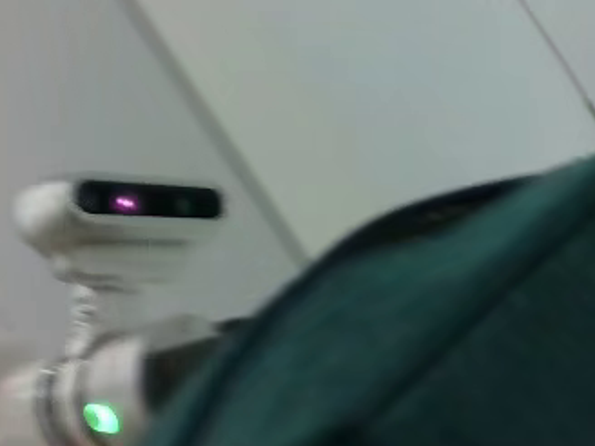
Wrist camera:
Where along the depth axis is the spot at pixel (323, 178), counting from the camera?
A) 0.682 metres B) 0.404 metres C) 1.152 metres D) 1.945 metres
C)
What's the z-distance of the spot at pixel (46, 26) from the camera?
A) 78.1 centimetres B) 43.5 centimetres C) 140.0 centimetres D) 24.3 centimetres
C)
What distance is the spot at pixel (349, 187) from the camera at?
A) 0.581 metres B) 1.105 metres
B)
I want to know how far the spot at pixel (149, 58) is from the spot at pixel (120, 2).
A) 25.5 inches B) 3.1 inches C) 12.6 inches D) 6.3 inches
B)
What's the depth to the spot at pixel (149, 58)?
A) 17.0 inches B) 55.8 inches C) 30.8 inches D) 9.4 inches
B)
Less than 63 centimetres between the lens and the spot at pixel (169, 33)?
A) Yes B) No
B)
